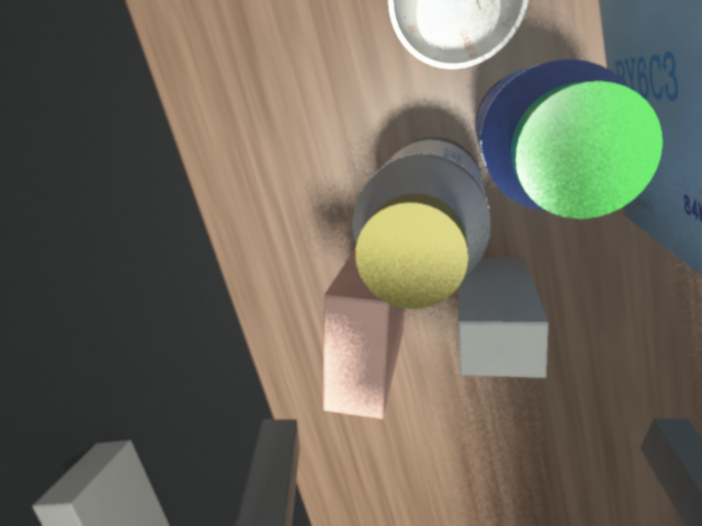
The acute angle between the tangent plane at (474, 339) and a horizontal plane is 0°.
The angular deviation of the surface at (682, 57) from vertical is 0°.
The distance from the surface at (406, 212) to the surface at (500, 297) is 0.079 metres.
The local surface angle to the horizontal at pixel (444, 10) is 0°.
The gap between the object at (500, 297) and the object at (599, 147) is 0.040 metres.
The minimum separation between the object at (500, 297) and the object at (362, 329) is 0.024 metres.
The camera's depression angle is 67°.
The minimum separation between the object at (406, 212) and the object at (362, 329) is 0.006 metres.
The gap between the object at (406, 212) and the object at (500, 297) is 0.014 metres.
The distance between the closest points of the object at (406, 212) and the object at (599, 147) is 0.005 metres.
